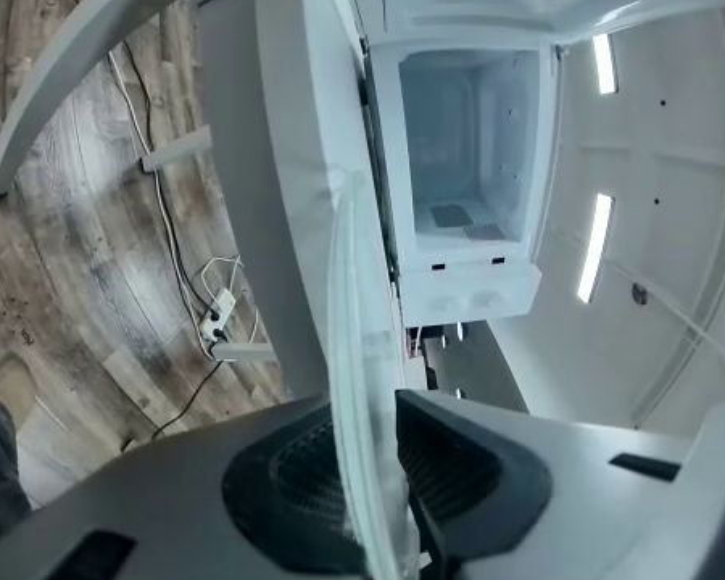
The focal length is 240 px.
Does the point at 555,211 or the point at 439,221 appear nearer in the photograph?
the point at 439,221

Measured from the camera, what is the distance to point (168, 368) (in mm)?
694

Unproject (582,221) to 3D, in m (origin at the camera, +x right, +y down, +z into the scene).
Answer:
(3.145, -0.939, 2.624)

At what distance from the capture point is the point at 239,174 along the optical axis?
4.09 inches

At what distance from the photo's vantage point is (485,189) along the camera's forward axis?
46.2 centimetres

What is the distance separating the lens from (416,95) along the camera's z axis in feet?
1.306

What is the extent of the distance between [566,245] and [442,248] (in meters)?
4.015

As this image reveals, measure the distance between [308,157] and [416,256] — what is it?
0.302 metres

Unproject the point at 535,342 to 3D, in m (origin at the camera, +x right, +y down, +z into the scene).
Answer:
(2.505, 0.809, 3.043)

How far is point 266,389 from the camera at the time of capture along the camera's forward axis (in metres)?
1.209

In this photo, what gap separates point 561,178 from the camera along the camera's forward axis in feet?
9.388

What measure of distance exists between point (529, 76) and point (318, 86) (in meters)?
0.318

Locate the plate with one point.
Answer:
(356, 369)

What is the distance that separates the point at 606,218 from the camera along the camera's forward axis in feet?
5.212

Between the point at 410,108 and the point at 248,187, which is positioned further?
the point at 410,108

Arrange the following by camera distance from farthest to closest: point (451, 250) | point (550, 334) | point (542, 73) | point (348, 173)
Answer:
point (550, 334) → point (451, 250) → point (542, 73) → point (348, 173)

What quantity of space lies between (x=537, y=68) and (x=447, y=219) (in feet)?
0.947

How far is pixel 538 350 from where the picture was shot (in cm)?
292.3
